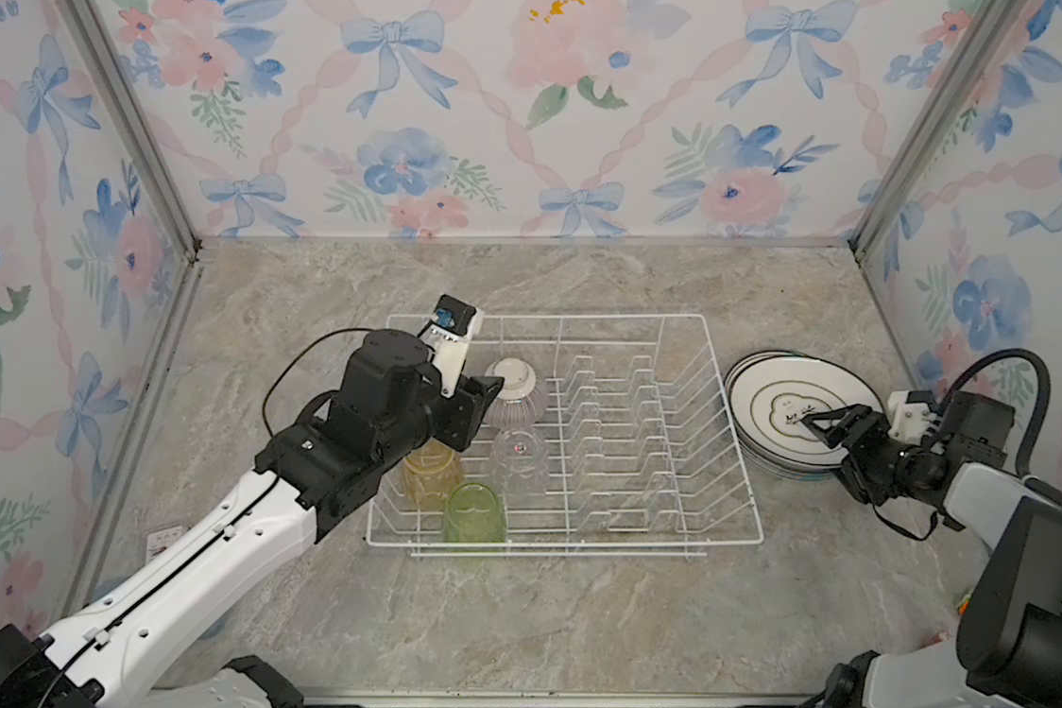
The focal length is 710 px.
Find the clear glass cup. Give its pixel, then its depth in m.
(519, 456), 0.854 m
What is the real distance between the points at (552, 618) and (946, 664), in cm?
41.8
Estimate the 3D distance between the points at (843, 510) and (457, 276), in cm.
66.2
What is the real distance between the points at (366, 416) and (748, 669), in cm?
56.3
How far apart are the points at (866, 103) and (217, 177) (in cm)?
102.4
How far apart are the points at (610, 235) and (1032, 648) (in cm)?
89.5
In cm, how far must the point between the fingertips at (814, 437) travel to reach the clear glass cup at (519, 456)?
39.8
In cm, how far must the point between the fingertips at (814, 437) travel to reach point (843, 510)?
10.4
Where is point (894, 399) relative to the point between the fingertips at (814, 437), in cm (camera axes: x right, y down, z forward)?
7.9, -5.5, -4.4
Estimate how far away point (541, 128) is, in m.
1.098
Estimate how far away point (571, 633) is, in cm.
83.1
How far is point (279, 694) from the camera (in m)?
0.657
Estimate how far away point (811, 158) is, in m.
1.139
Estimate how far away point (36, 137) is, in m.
0.859
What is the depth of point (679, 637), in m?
0.831
